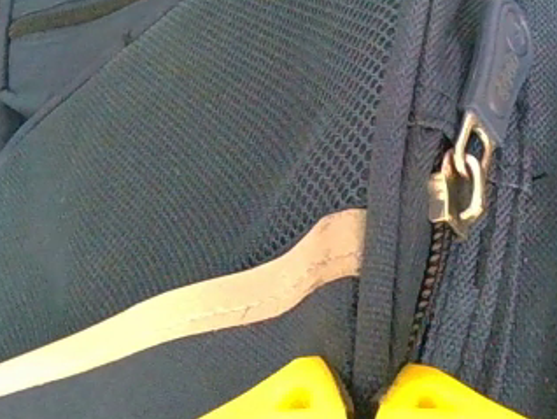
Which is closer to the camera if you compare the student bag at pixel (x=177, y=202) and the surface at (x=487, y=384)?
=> The surface at (x=487, y=384)
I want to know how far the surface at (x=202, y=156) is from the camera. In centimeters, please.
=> 13.5 cm
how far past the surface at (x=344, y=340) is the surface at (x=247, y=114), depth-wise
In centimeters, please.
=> 2.7 cm
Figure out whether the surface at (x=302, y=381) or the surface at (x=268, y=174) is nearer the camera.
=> The surface at (x=302, y=381)
